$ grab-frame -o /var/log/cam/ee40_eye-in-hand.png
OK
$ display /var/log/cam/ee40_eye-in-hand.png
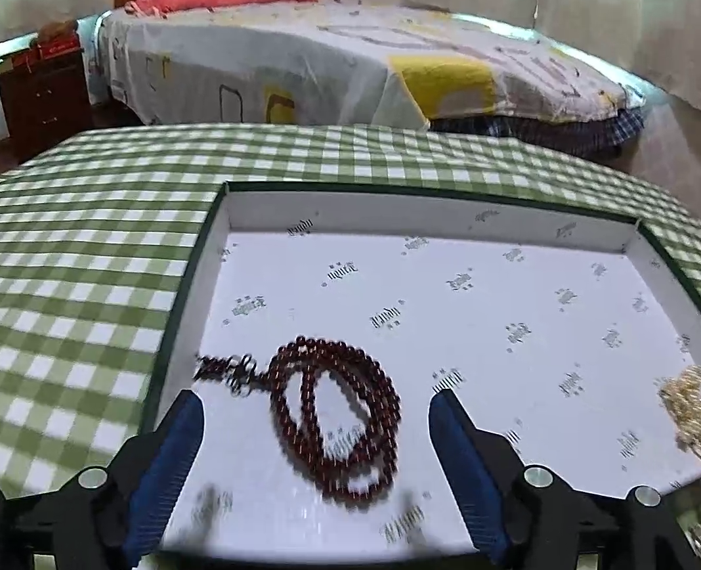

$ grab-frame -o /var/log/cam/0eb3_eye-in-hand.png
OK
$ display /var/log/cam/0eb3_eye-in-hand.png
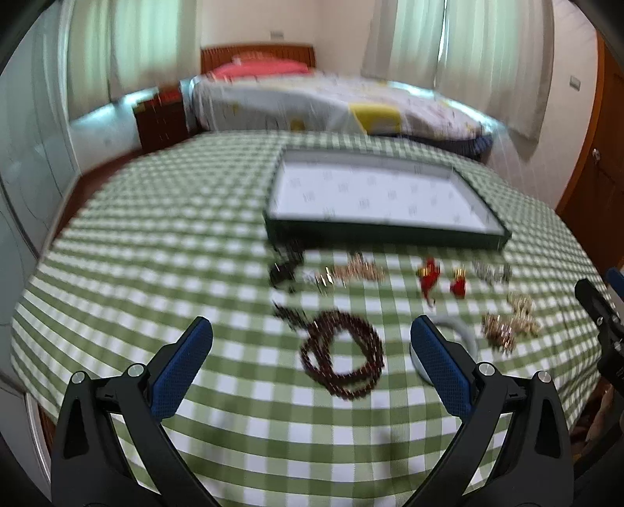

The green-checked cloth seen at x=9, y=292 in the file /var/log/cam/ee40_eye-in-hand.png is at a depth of 0.199 meters.
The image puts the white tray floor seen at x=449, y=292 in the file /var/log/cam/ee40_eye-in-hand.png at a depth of 0.236 meters.
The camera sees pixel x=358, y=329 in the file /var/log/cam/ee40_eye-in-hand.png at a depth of 0.208 meters.
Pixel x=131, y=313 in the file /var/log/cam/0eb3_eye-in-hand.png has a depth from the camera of 0.183 meters.
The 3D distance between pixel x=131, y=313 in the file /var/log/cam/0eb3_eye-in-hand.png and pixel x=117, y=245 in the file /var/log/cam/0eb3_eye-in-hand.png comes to 0.127 meters.
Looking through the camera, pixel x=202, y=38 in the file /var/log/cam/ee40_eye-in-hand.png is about 0.756 meters away.
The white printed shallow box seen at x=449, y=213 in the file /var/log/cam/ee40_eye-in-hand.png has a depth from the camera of 0.269 meters.
